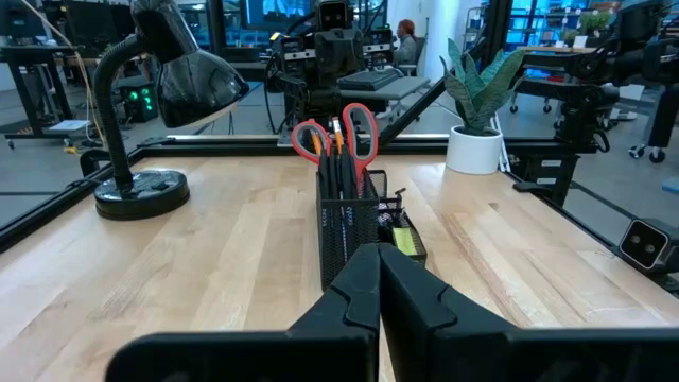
Is the spot at pixel (267, 143) nearer to the camera than the spot at pixel (644, 173), or the other way round?
The spot at pixel (267, 143).
Given the spot at pixel (68, 160) and the spot at pixel (178, 166), return the one farther from the camera.
The spot at pixel (68, 160).
From this vantage point, how far off is the spot at pixel (611, 162)? A rough figure will do.
327 cm.
Which of these two is further from the camera: the spot at pixel (628, 212), the spot at pixel (45, 123)?
The spot at pixel (45, 123).
Measure the straight-line distance from the spot at pixel (611, 162) to the spot at pixel (45, 123). A rough figure will do.
575 cm.
